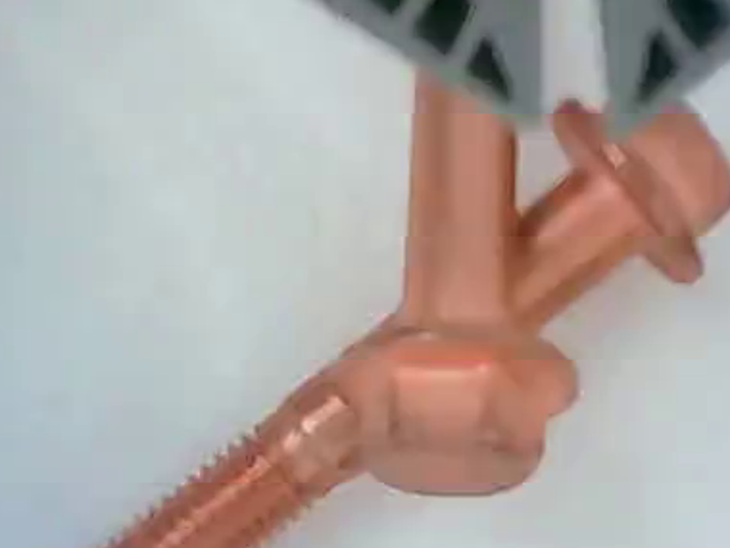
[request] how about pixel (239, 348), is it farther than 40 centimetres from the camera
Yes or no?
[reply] no
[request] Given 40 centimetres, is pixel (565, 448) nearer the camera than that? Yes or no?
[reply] yes
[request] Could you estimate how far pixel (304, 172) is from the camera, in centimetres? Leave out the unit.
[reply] 17
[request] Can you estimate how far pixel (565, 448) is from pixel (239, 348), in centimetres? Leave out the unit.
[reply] 7
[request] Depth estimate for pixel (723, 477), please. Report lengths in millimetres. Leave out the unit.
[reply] 185
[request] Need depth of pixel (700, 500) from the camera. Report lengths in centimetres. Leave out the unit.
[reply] 19
